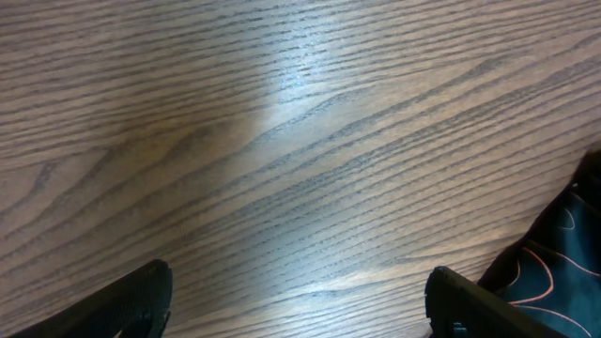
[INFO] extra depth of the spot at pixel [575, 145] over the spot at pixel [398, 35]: 3.8 cm
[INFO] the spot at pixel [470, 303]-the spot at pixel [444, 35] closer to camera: the spot at pixel [470, 303]
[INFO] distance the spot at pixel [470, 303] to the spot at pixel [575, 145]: 21.4 cm
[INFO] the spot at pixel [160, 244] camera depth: 18.3 cm
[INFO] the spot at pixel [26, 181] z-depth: 16.3 cm
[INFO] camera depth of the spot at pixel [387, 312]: 22.3 cm
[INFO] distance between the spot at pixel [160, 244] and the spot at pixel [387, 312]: 16.5 cm
